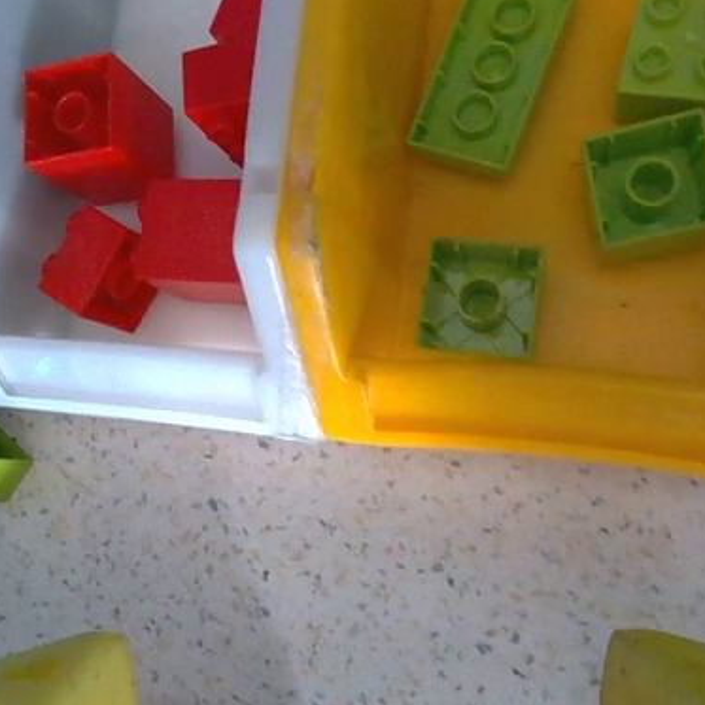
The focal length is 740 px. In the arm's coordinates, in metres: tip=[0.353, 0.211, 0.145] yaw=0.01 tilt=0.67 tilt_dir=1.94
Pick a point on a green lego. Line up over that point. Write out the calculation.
Green lego: pixel (473, 114)
Spot straight below the gripper: (487, 579)
Error right in the image: about 0.003 m
Error up in the image: about 0.138 m
Image right, in the arm's axes = (cos(yaw), sin(yaw)) = (cos(0.01), sin(0.01)) = (1.000, 0.010)
Image up, in the arm's axes = (-sin(yaw), cos(yaw)) = (-0.010, 1.000)
Move = error right * image right + error up * image up = 0.003 * (1.000, 0.010) + 0.138 * (-0.010, 1.000) = (0.002, 0.138) m
Target = tip + move = (0.353, 0.211) + (0.002, 0.138) = (0.355, 0.349) m
Length of the move = sqrt(0.002^2 + 0.138^2) = 0.138 m
Lined up before the move (within 0.02 m)? 0.138 >= 0.02, so no
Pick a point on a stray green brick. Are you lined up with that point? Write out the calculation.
Stray green brick: pixel (653, 171)
Spot straight below the gripper: (487, 579)
Error right in the image: about 0.051 m
Error up in the image: about 0.109 m
Image right, in the arm's axes = (cos(yaw), sin(yaw)) = (cos(0.01), sin(0.01)) = (1.000, 0.010)
Image up, in the arm's axes = (-sin(yaw), cos(yaw)) = (-0.010, 1.000)
Move = error right * image right + error up * image up = 0.051 * (1.000, 0.010) + 0.109 * (-0.010, 1.000) = (0.050, 0.110) m
Target = tip + move = (0.353, 0.211) + (0.050, 0.110) = (0.403, 0.321) m
Length of the move = sqrt(0.050^2 + 0.110^2) = 0.121 m
Lined up (within 0.02 m)? 0.121 >= 0.02, so no
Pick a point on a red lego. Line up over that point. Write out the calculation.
Red lego: pixel (99, 127)
Spot straight below the gripper: (487, 579)
Error right in the image: about -0.108 m
Error up in the image: about 0.137 m
Image right, in the arm's axes = (cos(yaw), sin(yaw)) = (cos(0.01), sin(0.01)) = (1.000, 0.010)
Image up, in the arm's axes = (-sin(yaw), cos(yaw)) = (-0.010, 1.000)
Move = error right * image right + error up * image up = -0.108 * (1.000, 0.010) + 0.137 * (-0.010, 1.000) = (-0.109, 0.136) m
Target = tip + move = (0.353, 0.211) + (-0.109, 0.136) = (0.244, 0.347) m
Length of the move = sqrt((-0.109)^2 + 0.136^2) = 0.174 m
Lined up before the move (within 0.02 m)? 0.174 >= 0.02, so no
